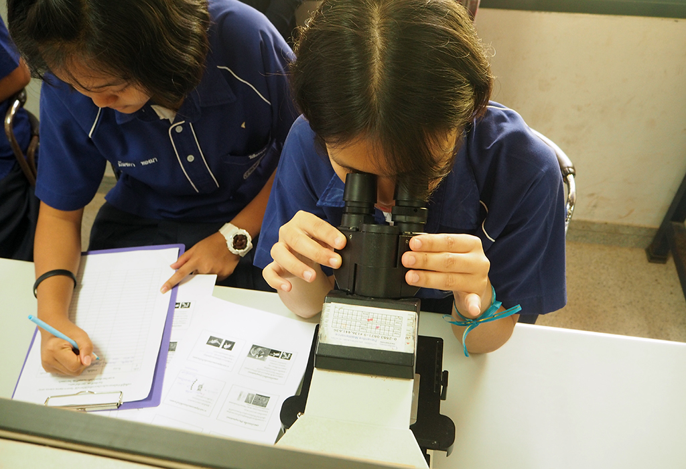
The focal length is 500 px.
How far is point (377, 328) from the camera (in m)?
0.64
